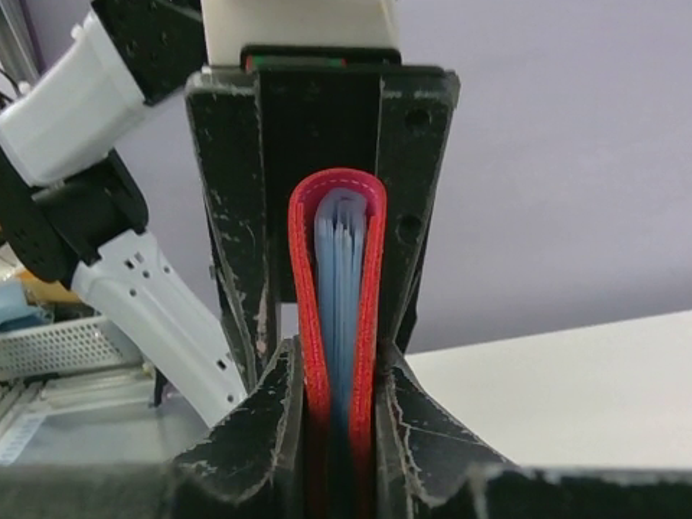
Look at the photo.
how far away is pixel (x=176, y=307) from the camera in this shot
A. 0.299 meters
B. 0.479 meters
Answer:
B
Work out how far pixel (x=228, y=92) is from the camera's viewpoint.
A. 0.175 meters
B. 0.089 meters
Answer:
A
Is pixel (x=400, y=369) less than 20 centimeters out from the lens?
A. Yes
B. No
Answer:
A
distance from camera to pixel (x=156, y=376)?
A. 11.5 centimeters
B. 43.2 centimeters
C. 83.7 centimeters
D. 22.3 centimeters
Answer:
C
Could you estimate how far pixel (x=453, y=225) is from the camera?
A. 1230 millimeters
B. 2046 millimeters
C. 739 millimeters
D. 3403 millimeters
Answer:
C
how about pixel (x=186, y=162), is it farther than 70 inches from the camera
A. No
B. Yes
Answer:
A
